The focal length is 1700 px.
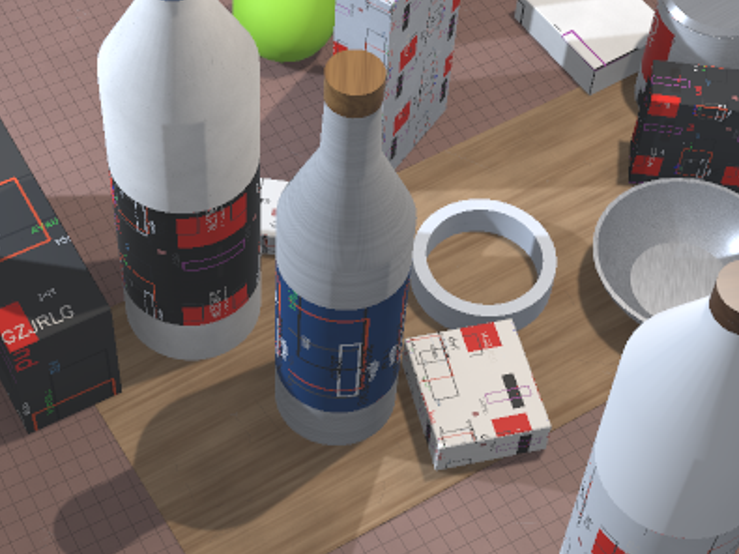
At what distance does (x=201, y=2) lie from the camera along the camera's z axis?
34.14 inches

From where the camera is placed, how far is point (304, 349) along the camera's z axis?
0.970m

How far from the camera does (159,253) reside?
987 mm

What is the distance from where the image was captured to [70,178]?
3.804 ft

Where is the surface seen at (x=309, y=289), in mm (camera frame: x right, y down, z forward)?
(-32, 7, 919)

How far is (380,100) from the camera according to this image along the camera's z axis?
83.0 centimetres

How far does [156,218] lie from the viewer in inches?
37.76

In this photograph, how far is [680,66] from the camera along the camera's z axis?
112.4 cm

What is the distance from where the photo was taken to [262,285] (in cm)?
111.5

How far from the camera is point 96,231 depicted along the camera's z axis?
113.5cm
